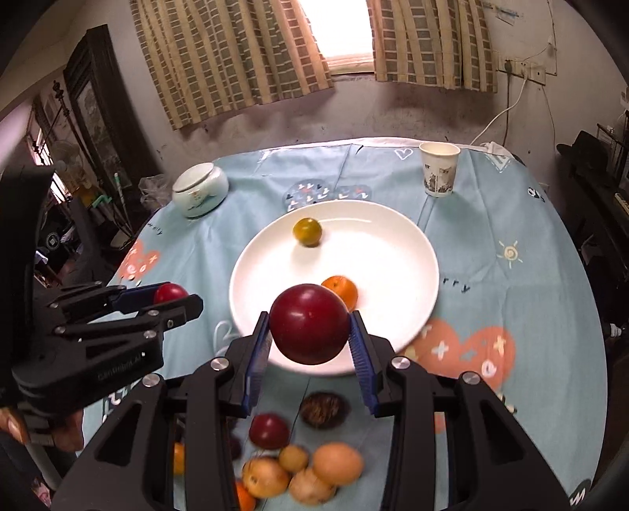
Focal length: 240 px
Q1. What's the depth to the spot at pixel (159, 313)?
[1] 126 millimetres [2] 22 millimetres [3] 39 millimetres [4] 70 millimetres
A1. 1

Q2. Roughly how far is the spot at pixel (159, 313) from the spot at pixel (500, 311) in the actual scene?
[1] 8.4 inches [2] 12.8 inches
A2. 2

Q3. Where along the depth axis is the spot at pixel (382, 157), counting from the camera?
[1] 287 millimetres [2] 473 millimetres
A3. 2

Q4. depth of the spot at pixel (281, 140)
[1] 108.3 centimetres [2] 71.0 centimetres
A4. 1

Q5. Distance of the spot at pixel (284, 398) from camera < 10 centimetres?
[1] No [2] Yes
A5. 1

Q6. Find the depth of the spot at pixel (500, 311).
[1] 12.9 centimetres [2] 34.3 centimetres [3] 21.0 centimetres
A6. 3

